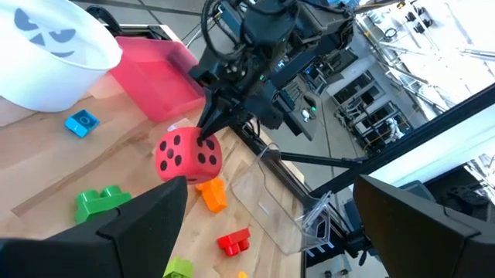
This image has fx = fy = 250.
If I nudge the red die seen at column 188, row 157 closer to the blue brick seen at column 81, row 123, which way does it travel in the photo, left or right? left
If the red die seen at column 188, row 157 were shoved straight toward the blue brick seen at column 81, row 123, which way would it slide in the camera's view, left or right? left
